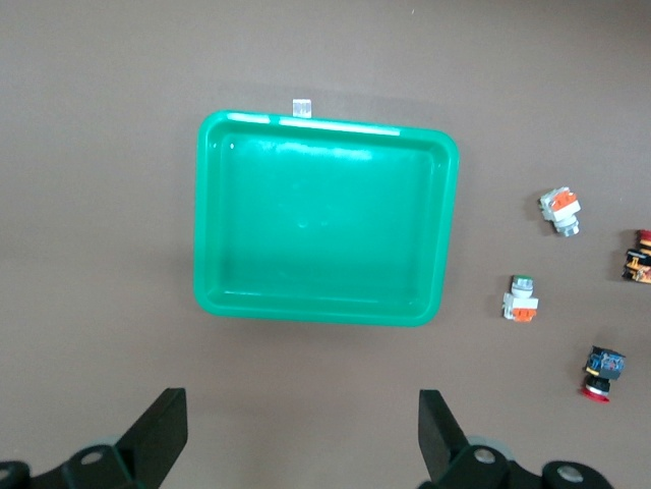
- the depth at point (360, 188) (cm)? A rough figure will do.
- Close to 53 cm.
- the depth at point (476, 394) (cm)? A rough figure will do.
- Close to 60 cm.
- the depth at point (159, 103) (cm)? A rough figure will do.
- Close to 50 cm.
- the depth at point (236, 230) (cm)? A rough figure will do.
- Close to 53 cm.
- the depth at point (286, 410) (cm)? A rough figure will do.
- Close to 58 cm.
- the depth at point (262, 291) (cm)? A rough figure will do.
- Close to 55 cm.
